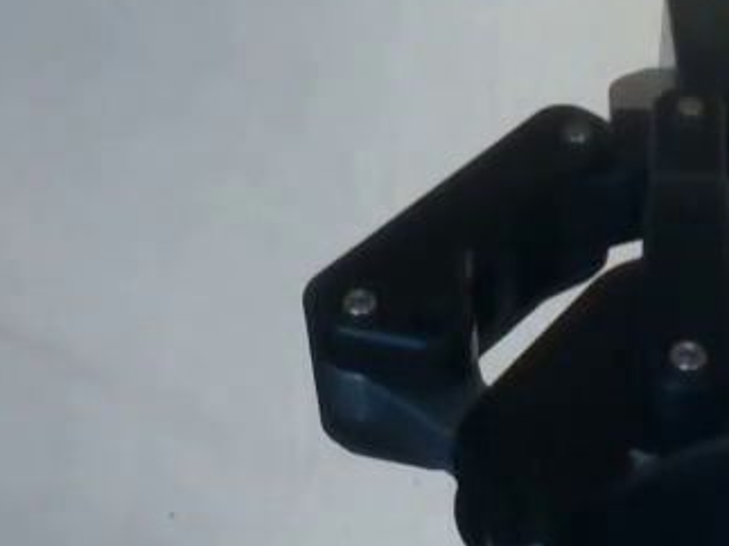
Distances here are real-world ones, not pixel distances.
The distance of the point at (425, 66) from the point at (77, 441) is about 0.289 metres.
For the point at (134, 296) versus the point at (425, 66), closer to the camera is the point at (425, 66).
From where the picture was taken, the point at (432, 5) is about 0.474 metres away.
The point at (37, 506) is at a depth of 0.724 metres.
